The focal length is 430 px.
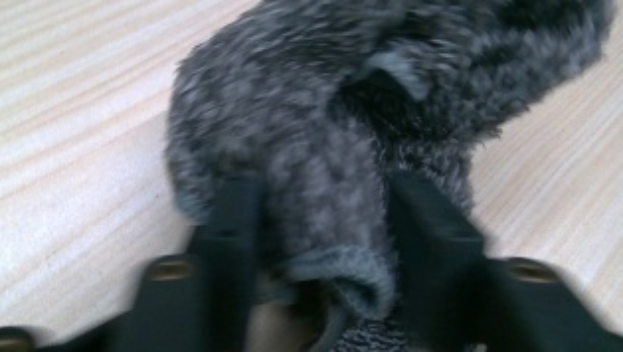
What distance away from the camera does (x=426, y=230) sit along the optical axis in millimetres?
79

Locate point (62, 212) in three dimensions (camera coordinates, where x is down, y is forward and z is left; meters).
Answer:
(0.011, 0.127, 0.077)

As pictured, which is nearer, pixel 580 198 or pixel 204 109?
pixel 204 109

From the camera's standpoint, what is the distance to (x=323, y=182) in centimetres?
9.0

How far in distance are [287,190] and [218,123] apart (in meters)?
0.022

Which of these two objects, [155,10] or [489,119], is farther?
[155,10]

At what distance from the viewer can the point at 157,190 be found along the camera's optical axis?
5.38 inches

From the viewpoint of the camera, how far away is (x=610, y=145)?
18.9 cm

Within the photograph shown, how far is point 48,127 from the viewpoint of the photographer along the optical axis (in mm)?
139

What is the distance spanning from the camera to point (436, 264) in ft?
0.246

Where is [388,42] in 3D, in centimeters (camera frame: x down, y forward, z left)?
(-2.9, 9.5, -1.7)

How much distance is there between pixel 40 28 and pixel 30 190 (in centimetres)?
6.9

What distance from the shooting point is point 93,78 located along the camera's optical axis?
152 millimetres

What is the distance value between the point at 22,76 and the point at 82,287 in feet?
0.268

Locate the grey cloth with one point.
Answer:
(382, 123)

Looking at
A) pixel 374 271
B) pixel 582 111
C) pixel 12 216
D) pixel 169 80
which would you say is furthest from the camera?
pixel 582 111

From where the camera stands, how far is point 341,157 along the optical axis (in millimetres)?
93

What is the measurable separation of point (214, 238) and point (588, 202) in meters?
0.158
